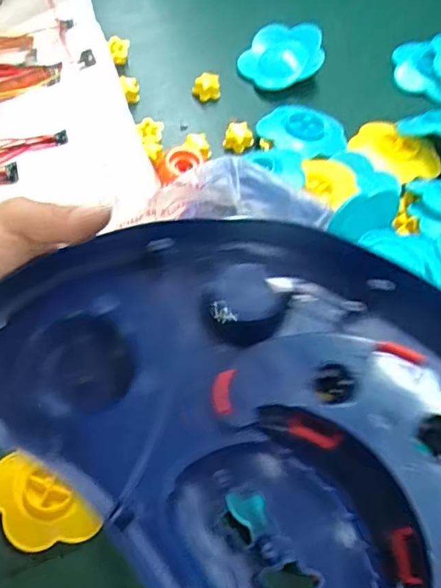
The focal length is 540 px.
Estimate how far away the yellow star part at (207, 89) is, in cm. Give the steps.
Edges: (206, 71), (206, 103)
Physical size ~ 3.0 cm
Size in pixels = 103 - 71 = 32 px
Depth = focal length * physical size / size in pixels = 540 * 3.0 / 32 = 50.6 cm
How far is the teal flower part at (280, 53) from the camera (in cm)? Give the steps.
Edges: (238, 57), (325, 57)
Physical size ~ 8.5 cm
Size in pixels = 325 - 238 = 87 px
Depth = focal length * physical size / size in pixels = 540 * 8.5 / 87 = 52.8 cm
